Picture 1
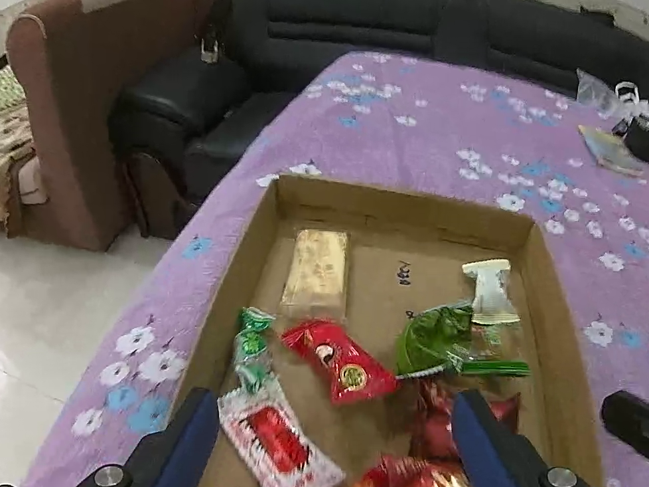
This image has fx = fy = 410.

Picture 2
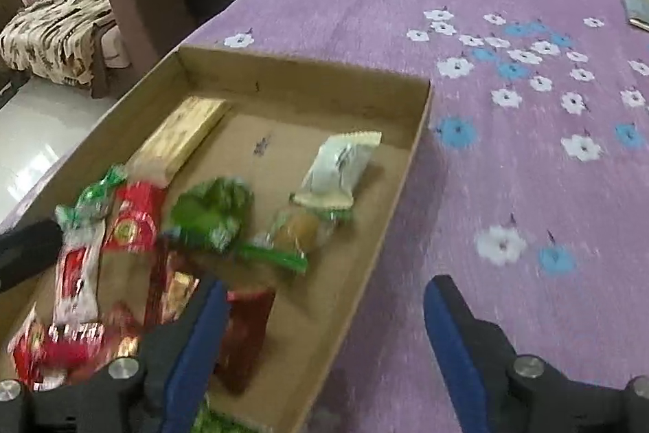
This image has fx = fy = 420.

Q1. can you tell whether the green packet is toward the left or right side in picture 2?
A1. left

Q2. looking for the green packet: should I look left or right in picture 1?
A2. right

